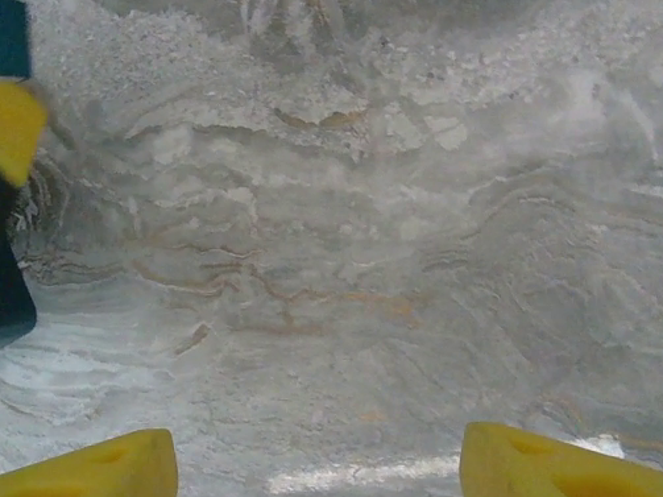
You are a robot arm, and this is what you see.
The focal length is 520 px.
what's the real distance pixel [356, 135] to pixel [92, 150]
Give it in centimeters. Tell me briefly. The distance from pixel [356, 135] to pixel [92, 150] is 13.8 centimeters.
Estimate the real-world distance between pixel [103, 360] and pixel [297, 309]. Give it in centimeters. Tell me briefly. The real-world distance between pixel [103, 360] and pixel [297, 309] is approximately 11.7 centimeters.
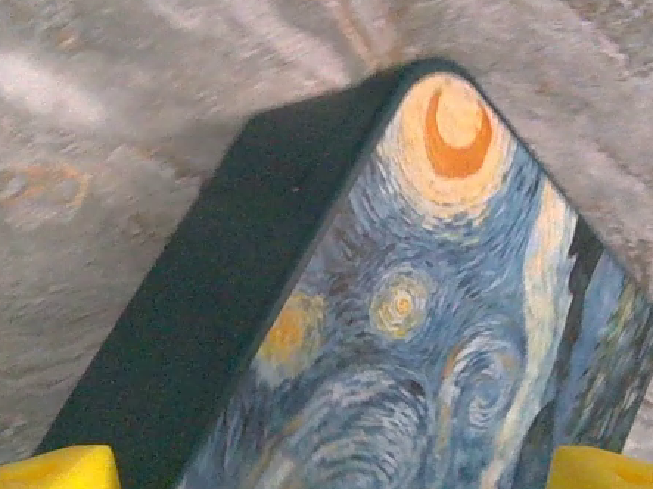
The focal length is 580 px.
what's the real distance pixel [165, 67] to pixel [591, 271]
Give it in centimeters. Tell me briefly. The distance from pixel [165, 67] to pixel [591, 271] is 12.8 centimeters.
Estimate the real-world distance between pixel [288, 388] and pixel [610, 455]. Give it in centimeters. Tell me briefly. The real-world distance between pixel [288, 388] and pixel [610, 455] is approximately 5.3 centimeters.
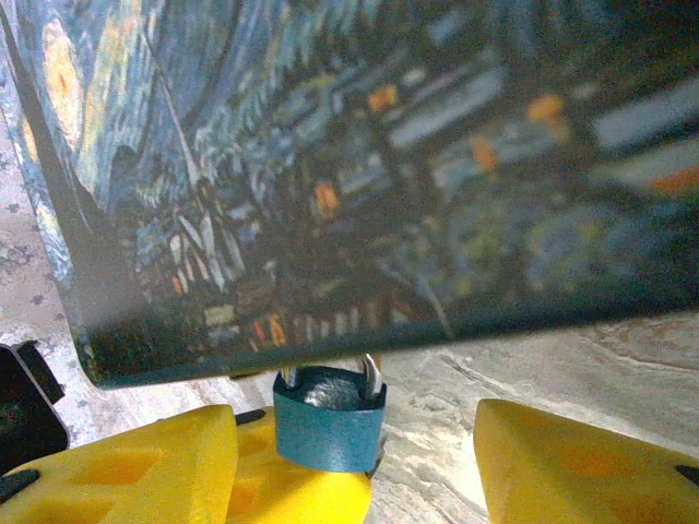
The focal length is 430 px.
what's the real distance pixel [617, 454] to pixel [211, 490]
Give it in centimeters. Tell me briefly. The distance from pixel [617, 454] to pixel [211, 490] is 7.2 centimeters.
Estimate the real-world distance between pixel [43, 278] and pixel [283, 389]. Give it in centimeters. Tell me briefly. The real-world distance between pixel [43, 278] and pixel [283, 389] is approximately 57.7 centimeters.
